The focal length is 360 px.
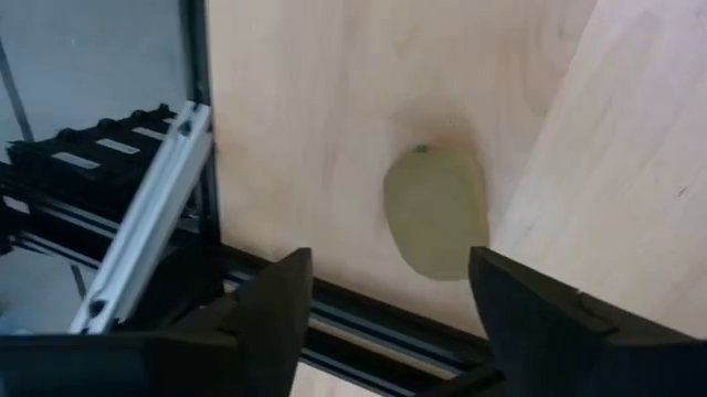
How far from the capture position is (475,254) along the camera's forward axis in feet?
0.34

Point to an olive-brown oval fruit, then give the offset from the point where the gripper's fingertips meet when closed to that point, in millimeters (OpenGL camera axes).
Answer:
(435,210), offset (26, 14, -51)

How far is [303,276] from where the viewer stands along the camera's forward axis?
9.1 cm

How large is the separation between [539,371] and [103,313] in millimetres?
226

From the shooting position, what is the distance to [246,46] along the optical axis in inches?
7.82

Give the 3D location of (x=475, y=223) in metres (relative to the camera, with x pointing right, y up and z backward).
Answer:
(0.055, -0.010, -0.164)

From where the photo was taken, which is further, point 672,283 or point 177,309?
point 177,309

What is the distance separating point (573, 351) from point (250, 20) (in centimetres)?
20.2

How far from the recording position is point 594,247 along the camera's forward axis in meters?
0.18

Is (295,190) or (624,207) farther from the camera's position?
(295,190)

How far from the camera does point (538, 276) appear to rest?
83mm

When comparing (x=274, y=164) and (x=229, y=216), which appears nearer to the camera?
(x=274, y=164)

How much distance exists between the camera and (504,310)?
85mm

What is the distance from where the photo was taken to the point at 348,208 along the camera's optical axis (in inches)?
8.91

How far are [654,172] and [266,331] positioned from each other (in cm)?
18.1

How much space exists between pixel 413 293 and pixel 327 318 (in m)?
0.07

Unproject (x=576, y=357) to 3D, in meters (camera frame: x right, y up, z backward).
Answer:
(0.038, -0.027, -0.062)

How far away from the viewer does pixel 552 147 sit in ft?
0.56
